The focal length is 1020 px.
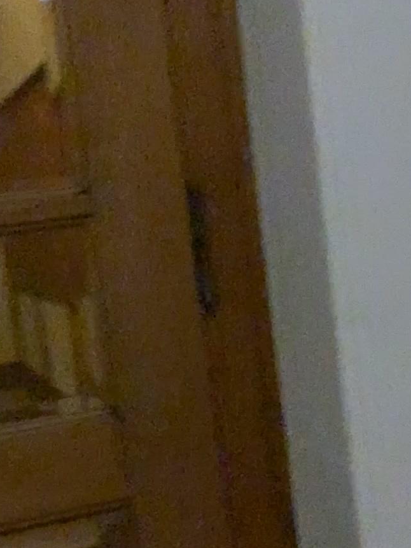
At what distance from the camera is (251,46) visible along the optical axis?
164 cm

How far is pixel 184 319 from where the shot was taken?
68.9 inches

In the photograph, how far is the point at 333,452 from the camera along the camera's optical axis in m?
1.61

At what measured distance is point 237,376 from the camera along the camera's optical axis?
1.79 metres

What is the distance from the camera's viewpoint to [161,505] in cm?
174

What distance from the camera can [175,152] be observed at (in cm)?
174

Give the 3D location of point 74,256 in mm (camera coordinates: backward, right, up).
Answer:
(-1675, -214, 28)

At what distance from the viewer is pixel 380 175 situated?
1580 millimetres

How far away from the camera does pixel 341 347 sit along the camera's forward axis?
1.57 m

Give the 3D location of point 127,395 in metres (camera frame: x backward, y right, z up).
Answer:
(-1.71, -0.13, -0.20)

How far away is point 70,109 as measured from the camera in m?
1.66

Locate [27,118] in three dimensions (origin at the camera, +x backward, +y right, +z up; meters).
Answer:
(-1.66, -0.29, 0.25)
